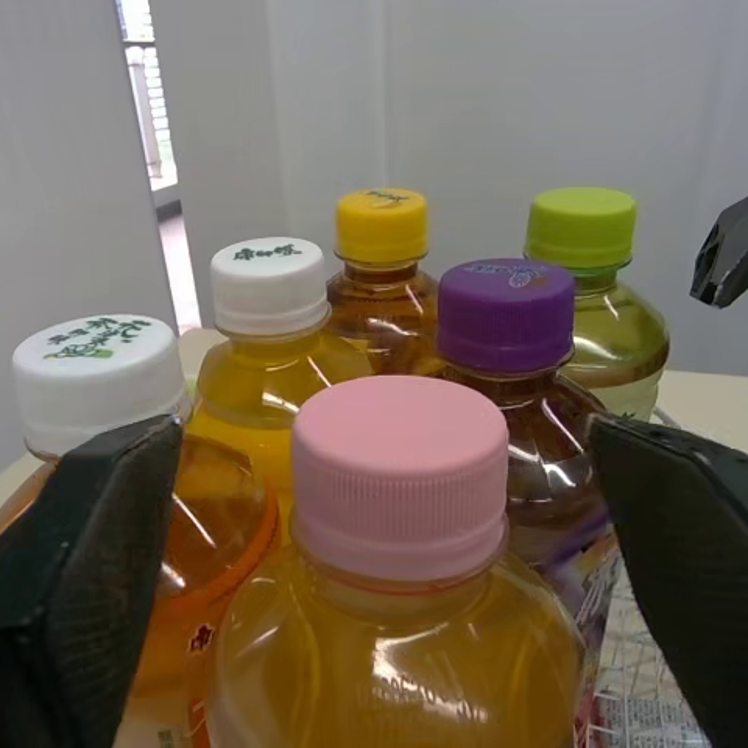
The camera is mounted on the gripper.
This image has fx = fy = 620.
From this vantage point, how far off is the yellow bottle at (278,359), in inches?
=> About 6.0 inches
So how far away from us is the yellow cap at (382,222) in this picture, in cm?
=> About 18.7 centimeters
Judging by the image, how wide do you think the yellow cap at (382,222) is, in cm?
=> About 2.8 centimeters
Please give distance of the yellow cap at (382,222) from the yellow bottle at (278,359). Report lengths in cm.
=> About 6.1 centimeters
